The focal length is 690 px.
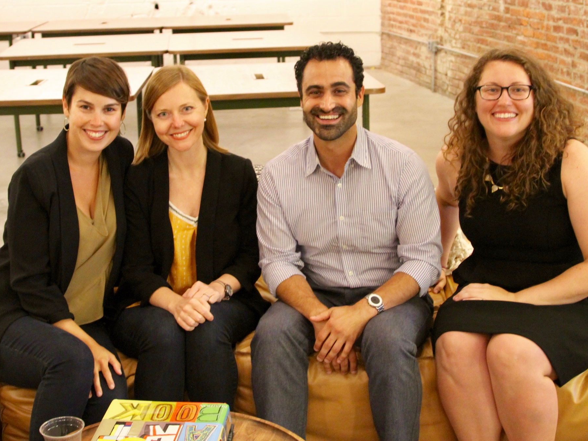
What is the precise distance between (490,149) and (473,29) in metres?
4.97

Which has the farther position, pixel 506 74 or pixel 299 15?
pixel 299 15

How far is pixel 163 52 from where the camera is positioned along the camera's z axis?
4.89m

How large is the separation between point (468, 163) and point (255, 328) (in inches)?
31.4

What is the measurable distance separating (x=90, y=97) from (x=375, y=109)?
5137 mm

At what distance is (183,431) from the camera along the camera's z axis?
1.36 metres

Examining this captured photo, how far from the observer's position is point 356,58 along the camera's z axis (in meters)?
2.07

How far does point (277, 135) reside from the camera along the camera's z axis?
19.3 ft

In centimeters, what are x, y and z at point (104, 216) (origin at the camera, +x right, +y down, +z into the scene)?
(-55, -1, 202)

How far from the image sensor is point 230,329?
1981 mm

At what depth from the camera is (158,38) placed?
5555 mm

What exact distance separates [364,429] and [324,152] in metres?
0.82

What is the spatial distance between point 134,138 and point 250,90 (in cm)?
230

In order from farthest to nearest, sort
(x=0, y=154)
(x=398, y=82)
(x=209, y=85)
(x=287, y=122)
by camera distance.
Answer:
(x=398, y=82) > (x=287, y=122) > (x=0, y=154) > (x=209, y=85)

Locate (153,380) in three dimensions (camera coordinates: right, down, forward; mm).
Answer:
(-376, 429, 1854)

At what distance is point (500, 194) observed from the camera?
1979 millimetres

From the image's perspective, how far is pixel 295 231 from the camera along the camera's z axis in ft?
6.92

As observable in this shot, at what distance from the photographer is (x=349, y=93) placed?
6.61 feet

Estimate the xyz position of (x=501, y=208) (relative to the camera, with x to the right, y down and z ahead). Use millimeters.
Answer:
(592, -35, 1980)

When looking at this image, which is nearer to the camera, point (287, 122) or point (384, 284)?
point (384, 284)

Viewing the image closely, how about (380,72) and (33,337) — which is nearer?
(33,337)

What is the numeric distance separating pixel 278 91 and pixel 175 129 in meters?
1.65

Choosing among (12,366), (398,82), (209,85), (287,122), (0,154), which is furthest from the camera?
(398,82)
